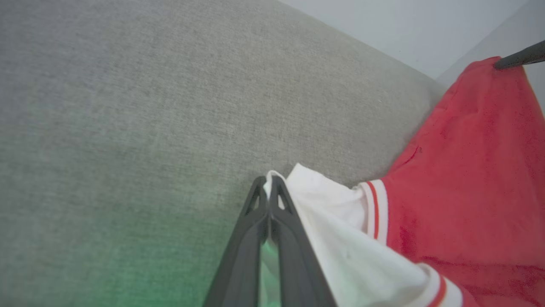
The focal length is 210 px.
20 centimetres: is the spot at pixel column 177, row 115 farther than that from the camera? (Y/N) N
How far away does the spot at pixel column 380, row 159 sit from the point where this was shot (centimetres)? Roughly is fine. 16 centimetres
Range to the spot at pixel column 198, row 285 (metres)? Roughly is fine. 0.09 metres
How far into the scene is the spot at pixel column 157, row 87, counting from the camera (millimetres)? 125 millimetres
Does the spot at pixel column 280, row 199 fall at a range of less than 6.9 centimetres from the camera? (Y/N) N
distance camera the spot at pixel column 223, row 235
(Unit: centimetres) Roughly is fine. 10 centimetres
